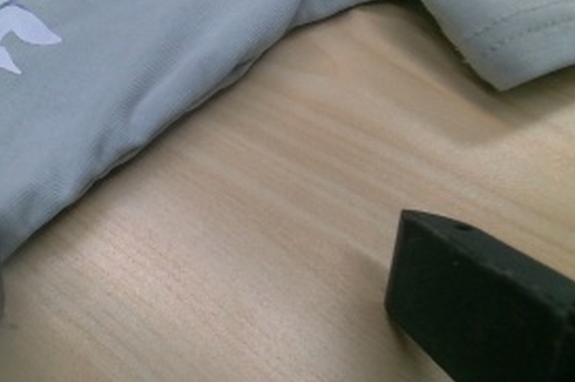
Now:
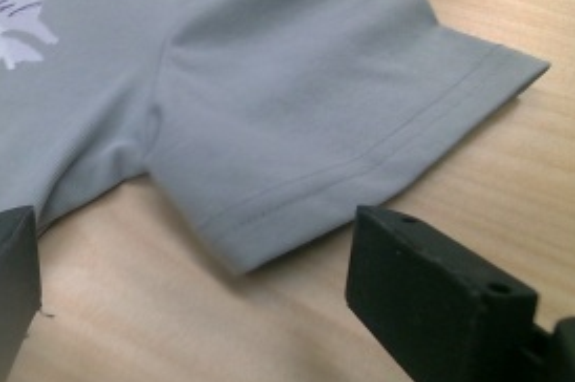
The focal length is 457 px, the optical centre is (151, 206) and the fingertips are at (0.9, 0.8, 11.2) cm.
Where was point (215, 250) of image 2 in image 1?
[486, 59]
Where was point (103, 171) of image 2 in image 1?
out of view
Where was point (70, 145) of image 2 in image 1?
out of view
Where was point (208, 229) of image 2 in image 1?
[487, 35]
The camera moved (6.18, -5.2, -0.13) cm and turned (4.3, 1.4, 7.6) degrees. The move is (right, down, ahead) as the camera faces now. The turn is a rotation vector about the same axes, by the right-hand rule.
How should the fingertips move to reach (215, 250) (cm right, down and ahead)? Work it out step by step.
Match in image 1: (486, 59)
Lens distortion: small
With the camera's turn undone = (486, 59) rotated by (-4.3, -1.4, -7.6) degrees = (442, 58)
Disparity in x = 442 − 215 = 227 px
Pixels from centre = 442 − 151 = 291 px
Depth = (focal length × move right − pixels from centre × move ahead) ÷ disparity = (457 × 6.18 − 291 × (-0.13)) ÷ 227 = (2824.26 − (-37.83)) ÷ 227 = 2862.09 ÷ 227 = 12.6 cm
Right of the camera = (x − centre x) × depth ÷ focal length = (215 − 151) × 12.6 ÷ 457 = 1.8 cm
Down from the camera = (y − centre y) × depth ÷ focal length = (250 − 206) × 12.6 ÷ 457 = 1.2 cm
Offset = (right, down, depth) − fingertips = (1.8, 1.2, 12.6) − (0.9, 0.8, 11.2) = (0.9, 0.4, 1.4) cm
Between the fingers? maybe
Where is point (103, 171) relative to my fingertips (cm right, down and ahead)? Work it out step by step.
Match in image 1: out of view, so can't triangulate
Depth by eye ≈ 14.6 cm
Right of the camera = (x − centre x) × depth ÷ focal length = (103 − 151) × 14.6 ÷ 457 = -1.5 cm
Down from the camera = (y − centre y) × depth ÷ focal length = (171 − 206) × 14.6 ÷ 457 = -1.1 cm
Offset = (right, down, depth) − fingertips = (-1.5, -1.1, 14.6) − (0.9, 0.8, 11.2) = (-2.4, -1.9, 3.4) cm
Between the fingers? no
